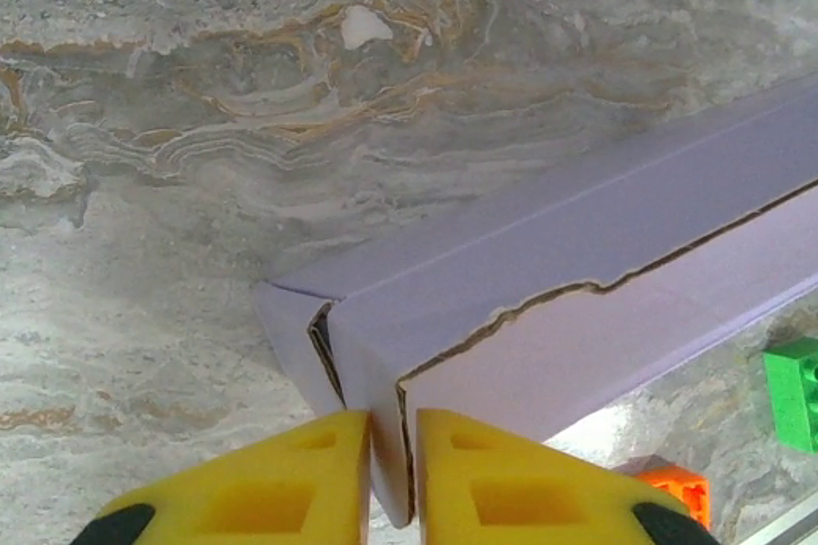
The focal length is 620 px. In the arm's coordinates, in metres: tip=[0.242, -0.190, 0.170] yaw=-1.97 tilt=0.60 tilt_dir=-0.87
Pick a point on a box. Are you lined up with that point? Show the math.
Box: at (661, 278)
Going straight down, the gripper lands at: (277, 335)
Gap right in the image ≈ 0.056 m
Gap up in the image ≈ 0.024 m
Image right, in the arm's axes = (cos(yaw), sin(yaw)) = (cos(-1.97), sin(-1.97)) = (-0.389, -0.921)
Image up, in the arm's axes = (-sin(yaw), cos(yaw)) = (0.921, -0.389)
Move = gap right × image right + gap up × image up = 0.056 × (-0.389, -0.921) + 0.024 × (0.921, -0.389) = (0.000, -0.061) m
Target = tip + move = (0.242, -0.190) + (0.000, -0.061) = (0.242, -0.251) m
Length of the move = √(0.000² + (-0.061)²) = 0.061 m
Lined up (within 0.02 m)? 0.061 ≥ 0.02, so no
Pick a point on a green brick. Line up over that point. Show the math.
Green brick: at (810, 388)
Going straight down, the gripper lands at: (277, 335)
Gap right in the image ≈ 0.256 m
Gap up in the image ≈ -0.034 m
Image right, in the arm's axes = (cos(yaw), sin(yaw)) = (cos(-1.97), sin(-1.97)) = (-0.389, -0.921)
Image up, in the arm's axes = (-sin(yaw), cos(yaw)) = (0.921, -0.389)
Move = gap right × image right + gap up × image up = 0.256 × (-0.389, -0.921) + (-0.034) × (0.921, -0.389) = (-0.131, -0.223) m
Target = tip + move = (0.242, -0.190) + (-0.131, -0.223) = (0.111, -0.413) m
Length of the move = √((-0.131)² + (-0.223)²) = 0.259 m
Lined up to begin with (within 0.02 m)? 0.259 ≥ 0.02, so no
